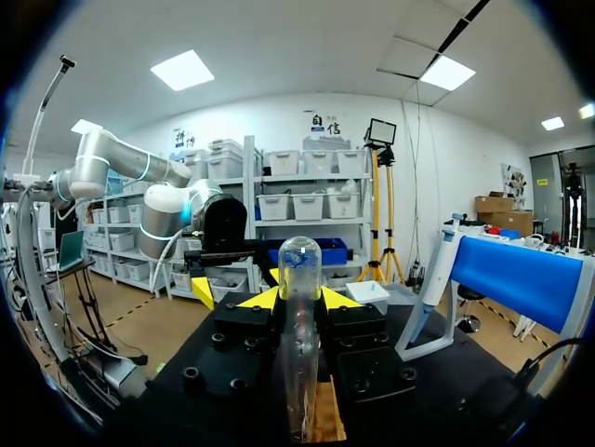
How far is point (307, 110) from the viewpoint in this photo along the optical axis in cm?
229.7

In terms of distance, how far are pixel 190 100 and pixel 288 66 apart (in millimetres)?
1473

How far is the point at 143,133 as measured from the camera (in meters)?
2.373

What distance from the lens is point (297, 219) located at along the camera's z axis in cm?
176.3

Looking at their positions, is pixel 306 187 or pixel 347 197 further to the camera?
pixel 306 187

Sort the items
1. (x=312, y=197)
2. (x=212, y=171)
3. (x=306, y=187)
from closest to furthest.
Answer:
(x=312, y=197)
(x=212, y=171)
(x=306, y=187)

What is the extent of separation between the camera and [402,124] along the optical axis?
226.3 cm

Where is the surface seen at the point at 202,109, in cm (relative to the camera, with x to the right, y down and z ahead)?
(-148.6, -161.5, 234.3)

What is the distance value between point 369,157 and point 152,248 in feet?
5.981

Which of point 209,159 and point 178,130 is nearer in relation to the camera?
point 209,159

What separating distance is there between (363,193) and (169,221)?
6.703 feet

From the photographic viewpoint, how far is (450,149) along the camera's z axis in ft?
7.441

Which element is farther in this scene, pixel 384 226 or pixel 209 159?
pixel 384 226

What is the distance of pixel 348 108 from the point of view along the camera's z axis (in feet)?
7.476

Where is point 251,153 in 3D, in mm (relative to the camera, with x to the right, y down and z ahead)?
(-486, -624, 1797)

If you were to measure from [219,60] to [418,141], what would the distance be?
2725 millimetres

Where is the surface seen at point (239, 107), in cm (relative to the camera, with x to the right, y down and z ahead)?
(-86.1, -152.3, 232.5)

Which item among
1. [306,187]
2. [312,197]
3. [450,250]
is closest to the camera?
[450,250]

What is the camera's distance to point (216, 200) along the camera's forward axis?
26.0 cm

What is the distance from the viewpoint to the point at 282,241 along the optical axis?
7.552ft

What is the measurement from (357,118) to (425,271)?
2.304 metres

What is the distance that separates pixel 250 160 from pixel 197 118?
1500 millimetres

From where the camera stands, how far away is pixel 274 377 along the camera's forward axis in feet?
0.918
